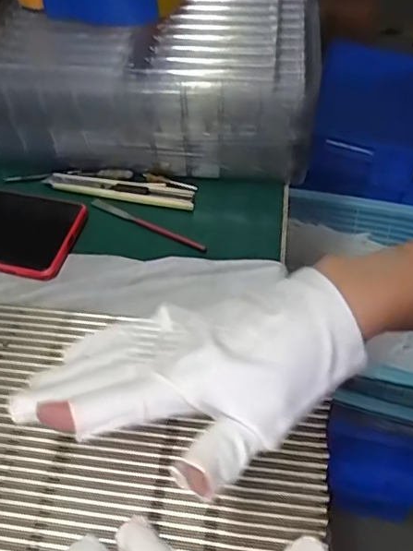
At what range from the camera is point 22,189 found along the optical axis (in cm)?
46.7

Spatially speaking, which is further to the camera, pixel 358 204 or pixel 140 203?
pixel 358 204

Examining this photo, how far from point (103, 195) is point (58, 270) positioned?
0.271 ft

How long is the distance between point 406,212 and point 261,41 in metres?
0.45

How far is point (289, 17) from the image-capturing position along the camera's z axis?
47.4cm

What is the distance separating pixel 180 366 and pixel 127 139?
0.25 metres

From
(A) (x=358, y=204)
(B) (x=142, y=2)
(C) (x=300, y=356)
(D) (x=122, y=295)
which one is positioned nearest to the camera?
(C) (x=300, y=356)

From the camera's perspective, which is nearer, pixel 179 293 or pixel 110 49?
pixel 179 293

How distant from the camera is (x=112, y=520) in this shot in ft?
1.00

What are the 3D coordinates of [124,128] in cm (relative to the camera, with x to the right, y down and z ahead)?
(-6.6, -11.8, 44.6)

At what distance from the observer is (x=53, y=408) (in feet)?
0.85

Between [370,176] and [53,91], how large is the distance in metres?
0.99

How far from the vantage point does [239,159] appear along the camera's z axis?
1.482ft

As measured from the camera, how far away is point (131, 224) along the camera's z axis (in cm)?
44.7

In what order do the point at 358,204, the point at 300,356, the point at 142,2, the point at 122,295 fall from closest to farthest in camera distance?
the point at 300,356, the point at 122,295, the point at 142,2, the point at 358,204

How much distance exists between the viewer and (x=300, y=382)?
0.27m

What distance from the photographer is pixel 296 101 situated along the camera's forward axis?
41.1 centimetres

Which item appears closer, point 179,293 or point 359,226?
point 179,293

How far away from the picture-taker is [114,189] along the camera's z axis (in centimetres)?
46.3

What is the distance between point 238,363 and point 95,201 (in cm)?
24.6

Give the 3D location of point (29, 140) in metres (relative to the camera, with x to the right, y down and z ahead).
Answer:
(-0.148, -0.112, 0.458)

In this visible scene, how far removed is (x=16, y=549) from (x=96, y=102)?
303 millimetres

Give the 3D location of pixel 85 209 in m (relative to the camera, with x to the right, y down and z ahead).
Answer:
(-0.097, -0.053, 0.445)
